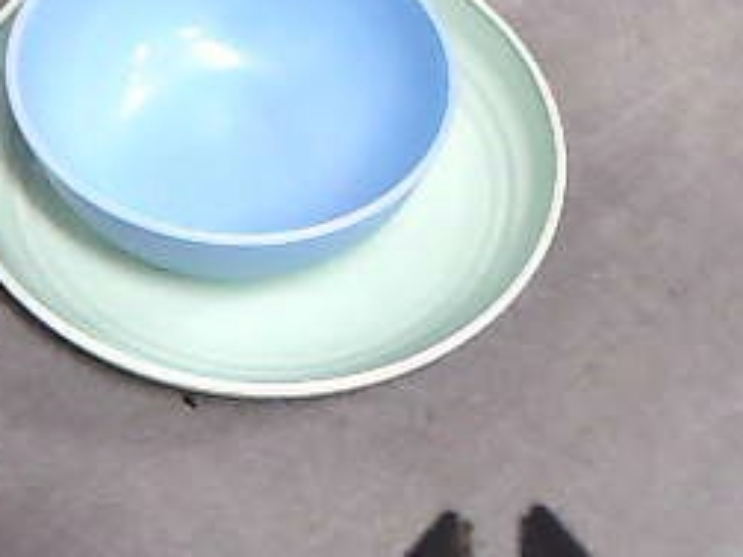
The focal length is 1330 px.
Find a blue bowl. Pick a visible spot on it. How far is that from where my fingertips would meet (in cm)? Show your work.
Where the fingertips would meet: at (507, 549), depth ~ 12.3 cm
Blue bowl: at (228, 81), depth ~ 47.2 cm
Ahead = object depth - fingertip depth = 47.2 - 12.3 = 34.9 cm
Right of the fingertips ~ -9.6 cm
Down from the fingertips ~ -8.2 cm
Total distance = sqrt(ahead**2 + right**2 + down**2) = sqrt(34.9**2 + (-9.6)**2 + (-8.2)**2) = 37.1 cm
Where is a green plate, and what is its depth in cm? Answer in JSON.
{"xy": [387, 307], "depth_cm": 43.7}
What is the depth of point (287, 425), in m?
0.411
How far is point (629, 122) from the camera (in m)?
0.508
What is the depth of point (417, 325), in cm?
43.5
